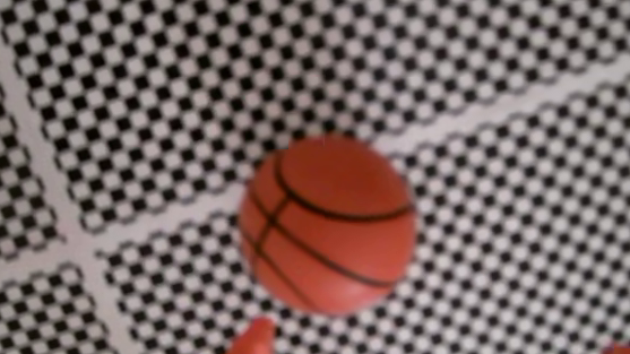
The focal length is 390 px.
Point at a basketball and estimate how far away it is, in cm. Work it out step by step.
Pixel: (328, 225)
Edge pixels: (327, 136), (327, 312)
Apparent size = 312 − 136 = 176 px
Actual size ≈ 5.2 cm
Distance = focal length × actual size / apparent size = 390 × 5.2 / 176 = 11.5 cm
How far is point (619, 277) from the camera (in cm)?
17.9
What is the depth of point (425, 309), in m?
0.184
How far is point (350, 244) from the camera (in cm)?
10.8
